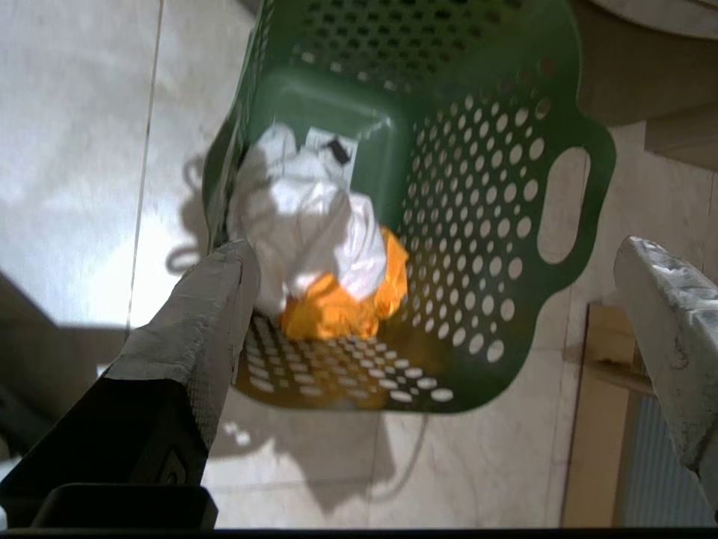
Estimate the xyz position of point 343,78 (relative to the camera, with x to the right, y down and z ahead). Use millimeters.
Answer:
(-18, -245, 622)

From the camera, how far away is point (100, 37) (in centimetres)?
56.6

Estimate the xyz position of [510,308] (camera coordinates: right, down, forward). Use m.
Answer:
(0.141, 0.036, 0.435)

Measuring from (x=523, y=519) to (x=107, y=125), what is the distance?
860mm

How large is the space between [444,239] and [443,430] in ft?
1.10

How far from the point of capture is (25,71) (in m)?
0.55

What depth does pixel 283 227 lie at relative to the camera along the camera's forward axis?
0.50 m

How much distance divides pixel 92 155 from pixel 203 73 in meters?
0.16

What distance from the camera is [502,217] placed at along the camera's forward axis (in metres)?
0.49

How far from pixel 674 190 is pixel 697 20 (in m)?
0.55

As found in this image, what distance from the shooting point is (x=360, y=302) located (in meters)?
0.54

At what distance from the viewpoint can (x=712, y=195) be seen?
89.8cm

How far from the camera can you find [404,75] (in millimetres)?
586

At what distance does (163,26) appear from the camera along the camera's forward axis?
586 millimetres

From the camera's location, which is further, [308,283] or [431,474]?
[431,474]

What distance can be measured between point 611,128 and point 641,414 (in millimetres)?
486

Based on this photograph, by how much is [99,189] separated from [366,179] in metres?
0.33

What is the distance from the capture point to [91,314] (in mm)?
579

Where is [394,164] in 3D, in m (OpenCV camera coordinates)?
(0.052, -0.148, 0.680)
